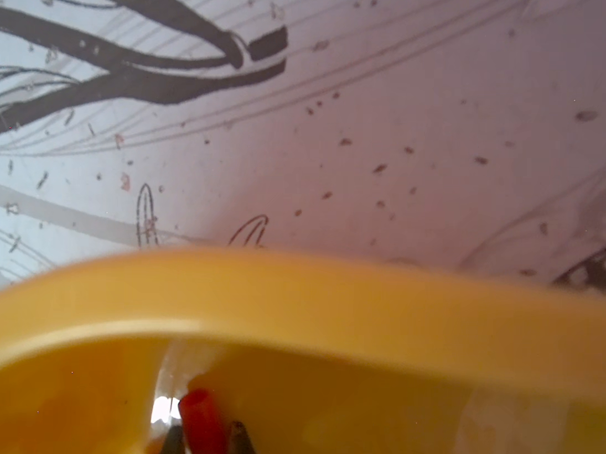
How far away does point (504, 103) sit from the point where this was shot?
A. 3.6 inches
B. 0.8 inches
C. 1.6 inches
A. 3.6 inches

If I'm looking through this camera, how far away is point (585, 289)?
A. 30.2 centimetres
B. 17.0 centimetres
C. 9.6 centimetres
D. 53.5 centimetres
C. 9.6 centimetres

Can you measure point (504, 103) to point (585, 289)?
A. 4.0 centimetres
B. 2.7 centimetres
A. 4.0 centimetres

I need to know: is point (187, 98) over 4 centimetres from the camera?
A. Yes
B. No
A. Yes

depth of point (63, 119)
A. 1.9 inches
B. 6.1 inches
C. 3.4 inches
C. 3.4 inches

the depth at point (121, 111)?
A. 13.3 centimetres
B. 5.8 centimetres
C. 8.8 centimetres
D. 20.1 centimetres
C. 8.8 centimetres

